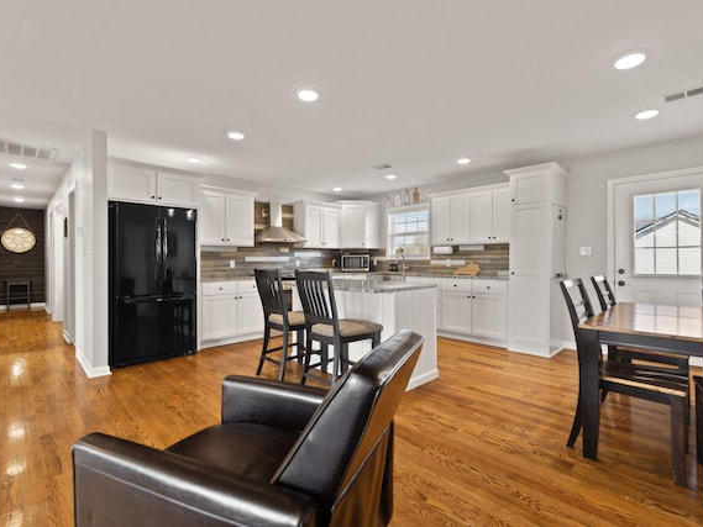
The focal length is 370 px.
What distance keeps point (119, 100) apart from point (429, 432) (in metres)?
3.30

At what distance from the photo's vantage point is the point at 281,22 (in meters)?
1.95

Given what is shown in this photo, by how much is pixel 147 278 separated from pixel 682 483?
4.58 metres

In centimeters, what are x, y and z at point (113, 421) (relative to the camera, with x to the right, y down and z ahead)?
(-165, 110, 262)

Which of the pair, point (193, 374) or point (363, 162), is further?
point (363, 162)

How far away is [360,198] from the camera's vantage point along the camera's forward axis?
718 centimetres

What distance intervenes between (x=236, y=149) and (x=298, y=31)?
7.79 ft

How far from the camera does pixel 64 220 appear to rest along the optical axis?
5481 mm

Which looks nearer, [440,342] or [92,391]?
[92,391]

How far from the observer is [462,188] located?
18.3ft

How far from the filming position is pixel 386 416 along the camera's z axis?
1107 millimetres

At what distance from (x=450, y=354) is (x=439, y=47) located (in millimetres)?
3278

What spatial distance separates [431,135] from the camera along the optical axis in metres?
3.67

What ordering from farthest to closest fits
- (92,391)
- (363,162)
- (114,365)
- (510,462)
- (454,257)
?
(454,257) > (363,162) > (114,365) > (92,391) > (510,462)

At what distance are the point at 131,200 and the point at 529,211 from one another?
14.8ft

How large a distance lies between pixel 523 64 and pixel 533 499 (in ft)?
8.09

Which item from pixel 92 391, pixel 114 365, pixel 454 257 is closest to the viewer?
pixel 92 391

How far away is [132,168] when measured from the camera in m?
4.10

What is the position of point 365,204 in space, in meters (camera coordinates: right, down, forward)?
(0.25, -1.05, 6.61)

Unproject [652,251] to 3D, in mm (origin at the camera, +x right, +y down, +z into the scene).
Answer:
(3267, -132, 3920)

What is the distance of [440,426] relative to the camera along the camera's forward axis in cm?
250

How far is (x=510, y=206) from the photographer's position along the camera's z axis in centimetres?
463

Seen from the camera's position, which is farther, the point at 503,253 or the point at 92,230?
the point at 503,253
